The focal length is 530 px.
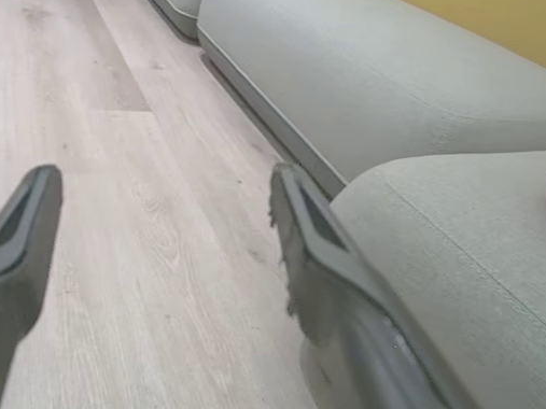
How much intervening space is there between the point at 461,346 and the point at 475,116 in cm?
50.7

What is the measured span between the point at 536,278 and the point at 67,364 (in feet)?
1.87

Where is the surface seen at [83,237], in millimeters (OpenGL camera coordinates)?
(-337, -61, -922)

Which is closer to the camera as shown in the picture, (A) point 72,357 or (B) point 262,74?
(A) point 72,357

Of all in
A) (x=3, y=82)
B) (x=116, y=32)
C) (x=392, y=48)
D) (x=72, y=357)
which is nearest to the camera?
(x=72, y=357)

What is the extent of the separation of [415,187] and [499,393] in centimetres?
23.2

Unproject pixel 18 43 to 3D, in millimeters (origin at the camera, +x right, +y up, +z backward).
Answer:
(-800, 501, -1516)

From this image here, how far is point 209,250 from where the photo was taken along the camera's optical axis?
99.1cm

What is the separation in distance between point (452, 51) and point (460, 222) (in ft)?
2.28

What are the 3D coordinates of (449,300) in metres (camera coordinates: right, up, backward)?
(0.169, -0.091, -0.574)

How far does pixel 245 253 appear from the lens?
1.01 meters

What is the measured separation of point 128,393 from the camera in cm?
72.1

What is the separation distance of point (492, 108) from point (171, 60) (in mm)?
1062

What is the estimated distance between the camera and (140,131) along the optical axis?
4.167 ft

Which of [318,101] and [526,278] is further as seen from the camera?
[318,101]

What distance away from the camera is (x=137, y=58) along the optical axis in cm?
164.8

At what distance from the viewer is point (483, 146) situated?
3.133 ft

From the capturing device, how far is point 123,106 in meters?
1.36

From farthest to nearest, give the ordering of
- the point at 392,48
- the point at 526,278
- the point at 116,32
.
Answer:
the point at 116,32
the point at 392,48
the point at 526,278

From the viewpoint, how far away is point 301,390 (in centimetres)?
81.2

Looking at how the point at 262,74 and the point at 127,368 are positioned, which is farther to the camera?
the point at 262,74

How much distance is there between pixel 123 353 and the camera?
0.77 metres

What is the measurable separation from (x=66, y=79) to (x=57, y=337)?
89.4cm
